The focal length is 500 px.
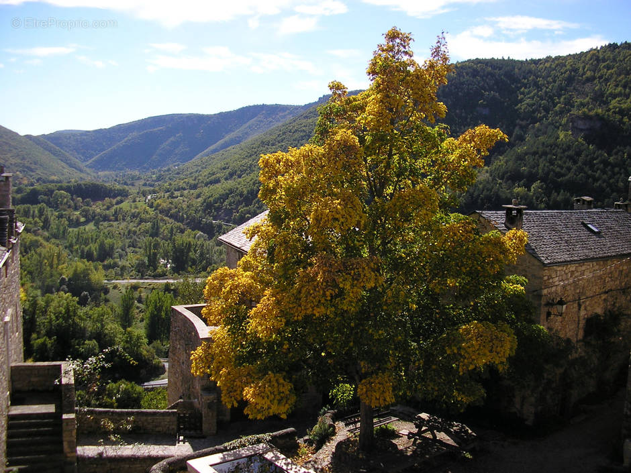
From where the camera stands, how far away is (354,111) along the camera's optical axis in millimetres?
11047

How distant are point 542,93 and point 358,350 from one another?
58712 millimetres

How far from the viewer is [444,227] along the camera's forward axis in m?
9.66

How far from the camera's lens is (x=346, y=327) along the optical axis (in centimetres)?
917

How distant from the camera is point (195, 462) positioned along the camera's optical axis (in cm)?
954

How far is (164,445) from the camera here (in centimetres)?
1283

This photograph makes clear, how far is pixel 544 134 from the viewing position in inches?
1961

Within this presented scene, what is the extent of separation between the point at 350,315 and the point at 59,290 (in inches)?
3074

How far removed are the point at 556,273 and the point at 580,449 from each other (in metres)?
4.47

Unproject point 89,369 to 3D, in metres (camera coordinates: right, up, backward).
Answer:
(-6.66, -3.92, -14.60)

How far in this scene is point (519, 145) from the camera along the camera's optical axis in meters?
50.1

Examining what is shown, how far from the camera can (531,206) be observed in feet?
127

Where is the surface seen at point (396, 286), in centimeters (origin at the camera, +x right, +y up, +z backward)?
(148, -92, -905)

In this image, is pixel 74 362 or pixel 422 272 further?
pixel 74 362

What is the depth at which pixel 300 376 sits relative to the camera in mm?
9781

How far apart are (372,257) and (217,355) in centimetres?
370

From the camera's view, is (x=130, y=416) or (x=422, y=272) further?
(x=130, y=416)

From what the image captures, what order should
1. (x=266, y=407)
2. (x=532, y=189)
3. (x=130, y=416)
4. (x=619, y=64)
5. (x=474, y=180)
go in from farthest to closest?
(x=619, y=64) > (x=532, y=189) > (x=130, y=416) > (x=474, y=180) > (x=266, y=407)

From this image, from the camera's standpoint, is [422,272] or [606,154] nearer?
[422,272]

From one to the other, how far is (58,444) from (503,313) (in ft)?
34.1

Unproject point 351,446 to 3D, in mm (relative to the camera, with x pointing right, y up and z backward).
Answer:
(821, -4803, -11320)

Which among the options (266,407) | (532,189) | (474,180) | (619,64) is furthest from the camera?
(619,64)

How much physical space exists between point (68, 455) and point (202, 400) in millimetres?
3453
